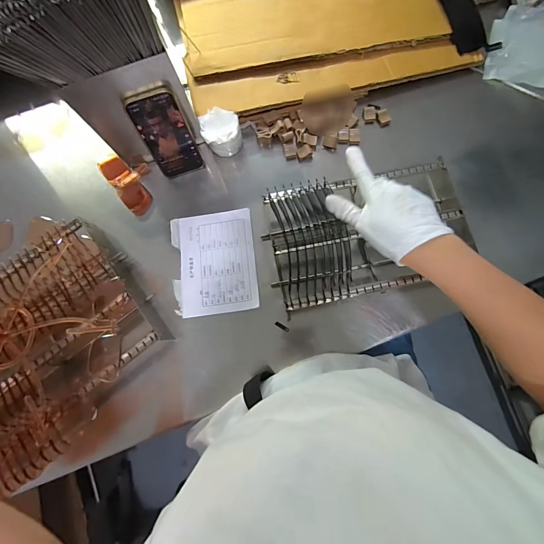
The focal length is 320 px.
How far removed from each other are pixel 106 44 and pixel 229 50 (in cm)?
29.3

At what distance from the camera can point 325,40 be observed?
59.2cm

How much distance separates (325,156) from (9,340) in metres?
0.562

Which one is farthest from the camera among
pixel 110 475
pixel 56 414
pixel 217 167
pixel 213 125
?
pixel 110 475

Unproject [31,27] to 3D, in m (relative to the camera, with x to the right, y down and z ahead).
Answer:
(-0.243, -0.249, 0.322)

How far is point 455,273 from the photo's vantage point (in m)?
0.346

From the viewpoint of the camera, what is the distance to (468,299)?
1.132 ft

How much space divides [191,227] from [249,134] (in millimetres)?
216

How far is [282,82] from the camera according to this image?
0.593 metres

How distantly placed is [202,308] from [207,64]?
0.460m

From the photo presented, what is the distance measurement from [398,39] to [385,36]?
2.6cm

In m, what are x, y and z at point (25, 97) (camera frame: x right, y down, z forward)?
(-0.607, -0.432, 0.794)

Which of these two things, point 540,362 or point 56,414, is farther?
point 56,414

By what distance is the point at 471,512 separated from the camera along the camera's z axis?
0.622 feet

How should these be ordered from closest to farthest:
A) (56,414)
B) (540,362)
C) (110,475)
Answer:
(540,362) < (56,414) < (110,475)

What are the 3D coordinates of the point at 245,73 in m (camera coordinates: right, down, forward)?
(-0.050, -0.380, 0.597)

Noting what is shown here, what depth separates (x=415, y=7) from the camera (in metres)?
0.610

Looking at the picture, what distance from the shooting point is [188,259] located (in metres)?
0.559

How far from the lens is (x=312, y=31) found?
0.593m

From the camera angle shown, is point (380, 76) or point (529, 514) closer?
point (529, 514)

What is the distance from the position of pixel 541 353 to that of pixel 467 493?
0.629ft

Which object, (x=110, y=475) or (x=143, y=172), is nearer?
(x=143, y=172)

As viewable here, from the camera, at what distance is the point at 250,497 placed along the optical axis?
9.05 inches
